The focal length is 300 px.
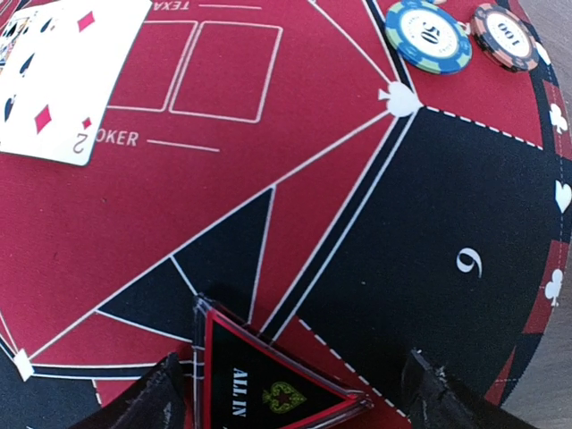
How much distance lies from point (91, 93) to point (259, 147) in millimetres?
79

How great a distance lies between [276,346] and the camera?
0.307ft

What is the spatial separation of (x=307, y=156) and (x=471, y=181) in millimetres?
65

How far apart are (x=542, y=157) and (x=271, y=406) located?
0.153 metres

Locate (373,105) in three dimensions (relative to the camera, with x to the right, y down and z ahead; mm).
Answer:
(31, -39, 105)

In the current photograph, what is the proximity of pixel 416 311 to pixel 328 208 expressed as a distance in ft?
0.158

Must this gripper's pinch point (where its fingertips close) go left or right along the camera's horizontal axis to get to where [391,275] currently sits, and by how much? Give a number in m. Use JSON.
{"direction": "right", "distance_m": 0.033}

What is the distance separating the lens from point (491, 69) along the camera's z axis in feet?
0.358

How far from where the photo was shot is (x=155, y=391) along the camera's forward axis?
6.9 centimetres

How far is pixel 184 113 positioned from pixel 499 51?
13.8 cm

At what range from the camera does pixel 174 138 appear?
0.338 feet

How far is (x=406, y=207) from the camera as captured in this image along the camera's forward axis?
10.1 cm

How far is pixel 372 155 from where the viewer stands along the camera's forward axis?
0.338 feet

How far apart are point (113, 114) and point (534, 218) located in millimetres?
181

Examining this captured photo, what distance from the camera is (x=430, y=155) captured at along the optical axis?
0.104 meters

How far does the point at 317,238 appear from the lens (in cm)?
9.9

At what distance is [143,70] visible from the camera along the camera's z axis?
0.106 meters

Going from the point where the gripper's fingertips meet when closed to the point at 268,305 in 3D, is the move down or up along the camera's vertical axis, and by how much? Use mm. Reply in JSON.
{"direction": "up", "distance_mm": 24}

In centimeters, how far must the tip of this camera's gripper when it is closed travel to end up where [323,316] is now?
2.2

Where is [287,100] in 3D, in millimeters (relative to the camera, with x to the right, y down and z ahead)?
(-1, -40, 105)

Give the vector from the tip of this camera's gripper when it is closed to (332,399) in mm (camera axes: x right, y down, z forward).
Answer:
(12, 9, -4)

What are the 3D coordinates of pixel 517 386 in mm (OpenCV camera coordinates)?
(100, 77, 92)
